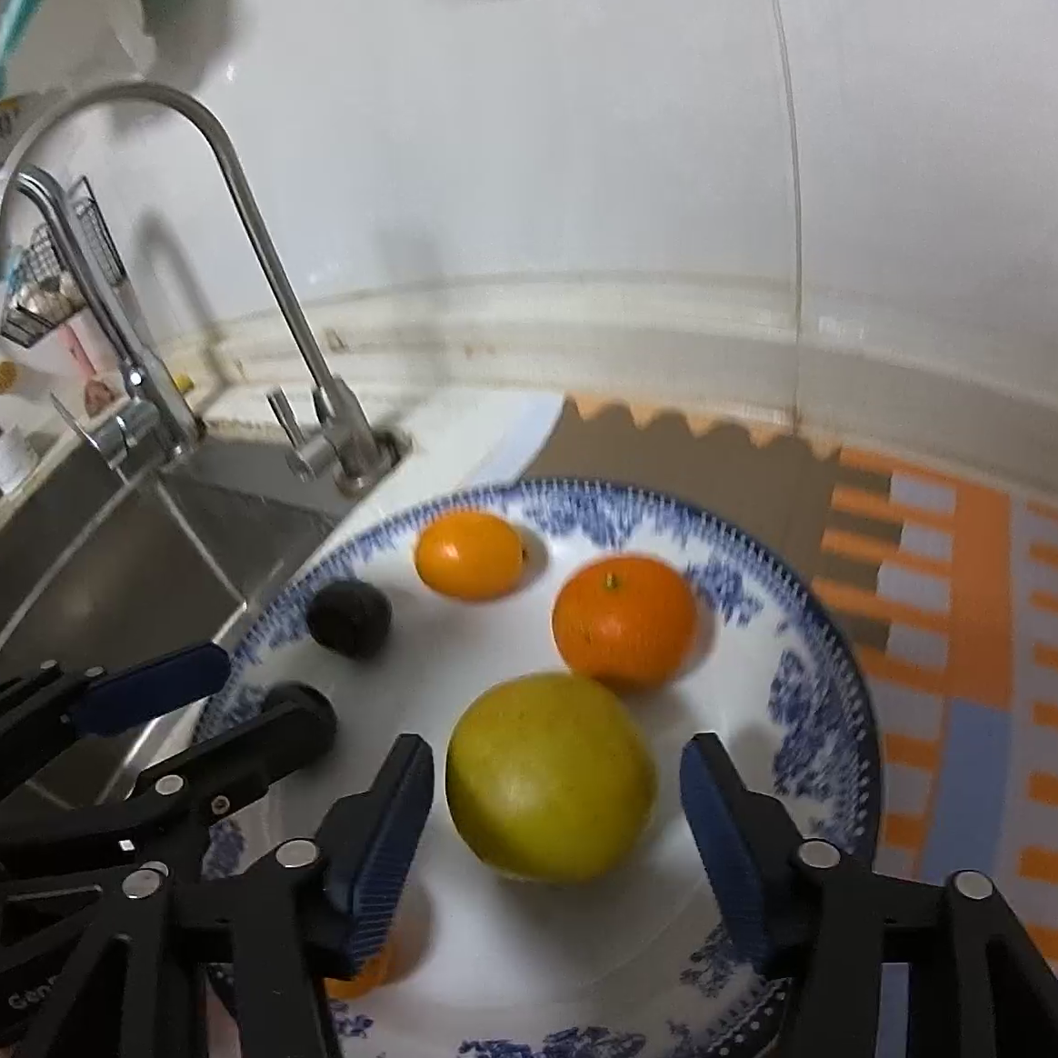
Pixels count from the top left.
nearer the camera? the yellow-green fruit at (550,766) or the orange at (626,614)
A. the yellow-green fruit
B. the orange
A

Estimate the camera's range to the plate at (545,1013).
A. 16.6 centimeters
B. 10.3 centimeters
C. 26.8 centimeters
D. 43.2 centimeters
B

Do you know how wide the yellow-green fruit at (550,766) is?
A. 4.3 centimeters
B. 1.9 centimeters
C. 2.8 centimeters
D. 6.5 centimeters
A

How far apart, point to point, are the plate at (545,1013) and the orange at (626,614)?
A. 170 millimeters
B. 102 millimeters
B

